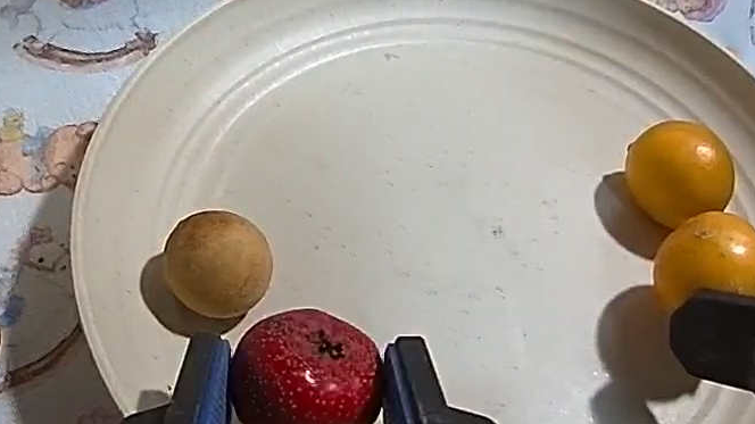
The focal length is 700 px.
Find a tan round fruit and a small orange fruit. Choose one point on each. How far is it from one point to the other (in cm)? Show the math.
Tan round fruit: pixel (216, 264), depth ≈ 14.5 cm
Small orange fruit: pixel (712, 260), depth ≈ 12.7 cm
Gap across the image ≈ 10.4 cm
Depth gap = 14.5 - 12.7 = 1.8 cm
Total distance = sqrt(gap across the image^2 + depth gap^2) = sqrt(10.4^2 + 1.8^2) = 10.6 cm
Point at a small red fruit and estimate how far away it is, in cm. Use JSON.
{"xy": [305, 381], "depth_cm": 11.0}
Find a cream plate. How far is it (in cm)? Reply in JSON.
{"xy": [416, 51], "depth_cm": 21.2}
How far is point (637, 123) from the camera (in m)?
0.194
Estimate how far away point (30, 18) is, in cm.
18.7
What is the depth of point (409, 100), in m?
0.200
